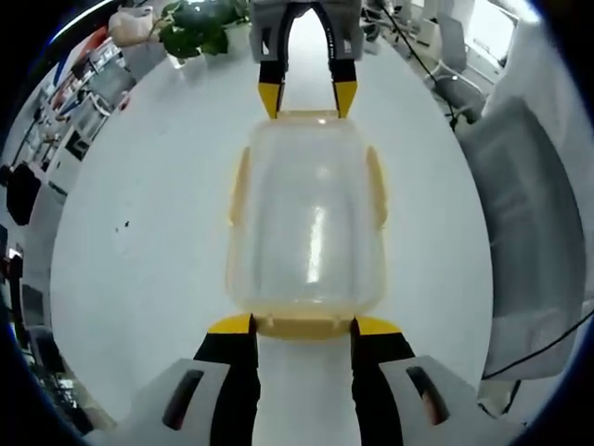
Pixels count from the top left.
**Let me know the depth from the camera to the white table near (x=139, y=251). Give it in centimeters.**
21.9cm

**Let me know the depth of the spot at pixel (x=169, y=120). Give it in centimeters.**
32.3cm

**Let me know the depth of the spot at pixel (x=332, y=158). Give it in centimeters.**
22.2cm

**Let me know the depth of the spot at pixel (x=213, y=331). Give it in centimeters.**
8.1cm

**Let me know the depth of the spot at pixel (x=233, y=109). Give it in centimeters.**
30.7cm

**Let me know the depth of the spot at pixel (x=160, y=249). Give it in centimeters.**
21.8cm

